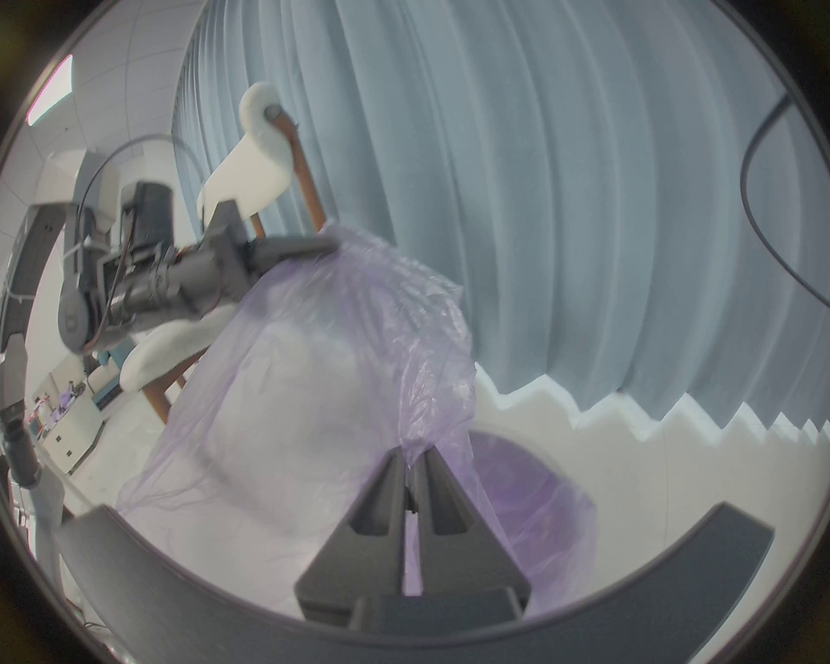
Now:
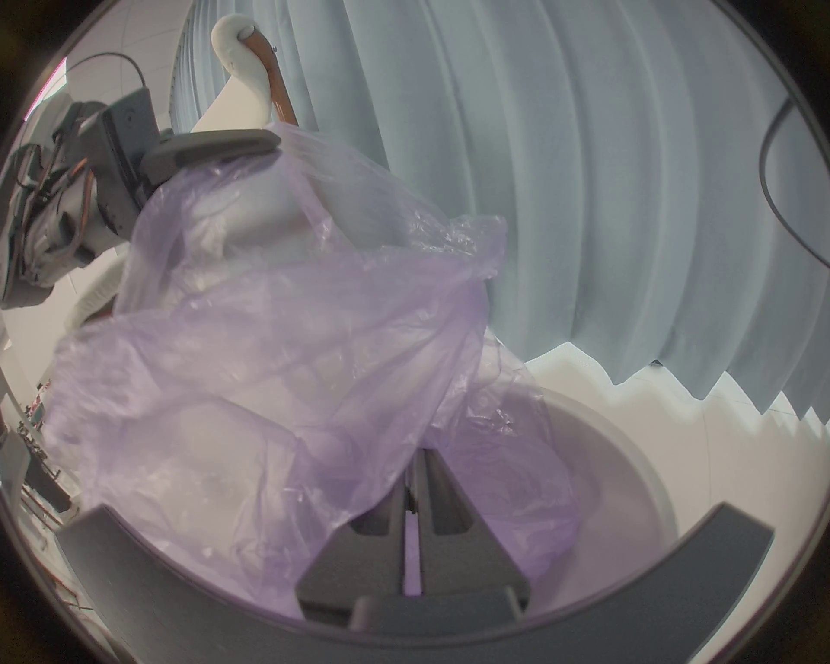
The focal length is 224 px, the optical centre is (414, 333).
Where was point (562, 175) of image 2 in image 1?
[535, 250]
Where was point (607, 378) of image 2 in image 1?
[575, 406]
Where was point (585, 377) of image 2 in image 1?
[558, 404]
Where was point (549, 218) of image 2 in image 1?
[523, 284]
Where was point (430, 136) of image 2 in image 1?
[430, 211]
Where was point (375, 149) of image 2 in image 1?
[383, 214]
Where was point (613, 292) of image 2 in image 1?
[576, 338]
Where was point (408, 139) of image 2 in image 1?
[412, 214]
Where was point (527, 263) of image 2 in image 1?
[506, 317]
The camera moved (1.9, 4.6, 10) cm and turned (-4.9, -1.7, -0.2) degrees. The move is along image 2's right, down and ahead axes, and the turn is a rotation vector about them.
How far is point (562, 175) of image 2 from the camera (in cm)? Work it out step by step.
Match in image 1: (535, 250)
Lens distortion: too large to triangulate
Depth ≈ 24.3 cm
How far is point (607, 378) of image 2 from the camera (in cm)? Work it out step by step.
Match in image 1: (575, 406)
Lens distortion: too large to triangulate
Depth ≈ 36.1 cm
